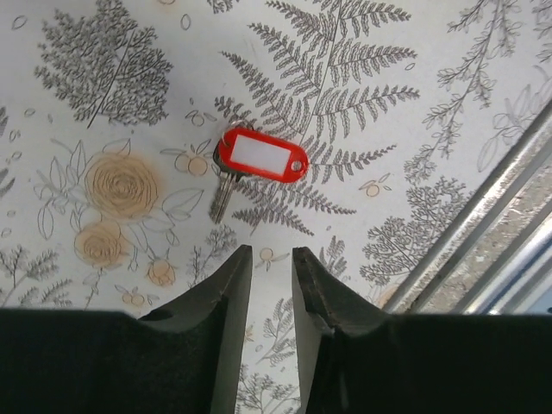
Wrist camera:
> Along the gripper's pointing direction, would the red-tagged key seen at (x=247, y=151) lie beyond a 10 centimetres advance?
no
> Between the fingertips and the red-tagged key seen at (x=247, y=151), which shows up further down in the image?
the fingertips
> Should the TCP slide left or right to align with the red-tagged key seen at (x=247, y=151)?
left
